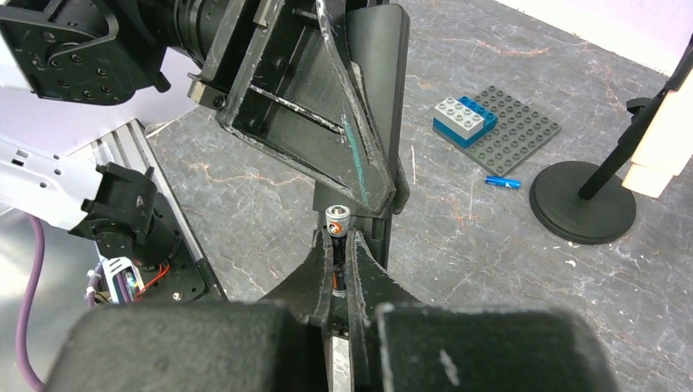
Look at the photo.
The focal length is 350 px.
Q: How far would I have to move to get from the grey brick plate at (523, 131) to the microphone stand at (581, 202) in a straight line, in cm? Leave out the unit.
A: 13.4
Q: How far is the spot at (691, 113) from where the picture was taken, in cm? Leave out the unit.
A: 24.7
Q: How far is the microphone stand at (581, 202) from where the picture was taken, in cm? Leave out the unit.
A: 42.2
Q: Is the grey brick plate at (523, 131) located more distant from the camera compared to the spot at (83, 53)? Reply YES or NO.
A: YES
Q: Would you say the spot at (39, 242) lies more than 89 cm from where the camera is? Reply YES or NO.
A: NO
